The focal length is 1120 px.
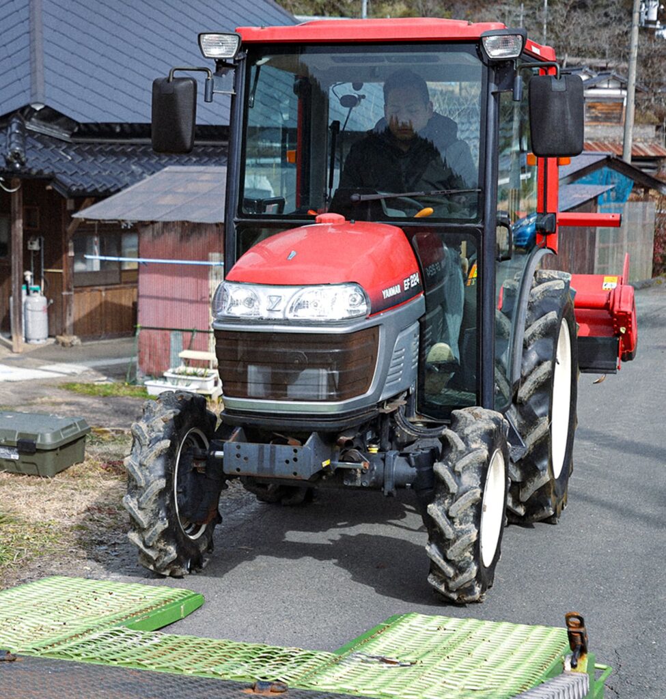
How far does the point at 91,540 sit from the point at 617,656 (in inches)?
121

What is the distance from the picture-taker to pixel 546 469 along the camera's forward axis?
20.7 ft

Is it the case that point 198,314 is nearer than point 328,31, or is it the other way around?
point 328,31

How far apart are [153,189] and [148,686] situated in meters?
9.72

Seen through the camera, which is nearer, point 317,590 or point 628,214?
point 317,590

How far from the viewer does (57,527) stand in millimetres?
6613

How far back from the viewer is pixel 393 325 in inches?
212

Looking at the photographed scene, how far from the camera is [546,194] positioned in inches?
283

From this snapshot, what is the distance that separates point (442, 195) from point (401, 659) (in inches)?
97.3

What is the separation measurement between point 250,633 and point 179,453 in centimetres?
100

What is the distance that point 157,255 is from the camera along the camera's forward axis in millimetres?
12156

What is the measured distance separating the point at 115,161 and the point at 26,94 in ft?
4.62

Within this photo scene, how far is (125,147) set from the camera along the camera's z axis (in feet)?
50.2

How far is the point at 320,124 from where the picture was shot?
595 cm

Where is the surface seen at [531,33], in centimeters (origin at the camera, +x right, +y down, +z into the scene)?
(801, -1278, 4525)

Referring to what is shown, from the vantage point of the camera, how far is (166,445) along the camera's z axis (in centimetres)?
540

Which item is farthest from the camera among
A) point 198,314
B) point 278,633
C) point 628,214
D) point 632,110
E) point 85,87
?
point 632,110

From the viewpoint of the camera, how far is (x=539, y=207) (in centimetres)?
708

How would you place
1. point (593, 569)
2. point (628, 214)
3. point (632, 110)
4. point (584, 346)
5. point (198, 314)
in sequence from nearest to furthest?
1. point (593, 569)
2. point (584, 346)
3. point (198, 314)
4. point (628, 214)
5. point (632, 110)

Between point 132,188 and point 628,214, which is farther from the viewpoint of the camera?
point 628,214

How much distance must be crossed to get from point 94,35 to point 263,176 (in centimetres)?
1163

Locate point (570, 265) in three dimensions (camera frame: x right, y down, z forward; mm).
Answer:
(4183, -1489, 19750)

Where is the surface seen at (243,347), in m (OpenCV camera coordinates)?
(-0.41, -0.01, 5.18)
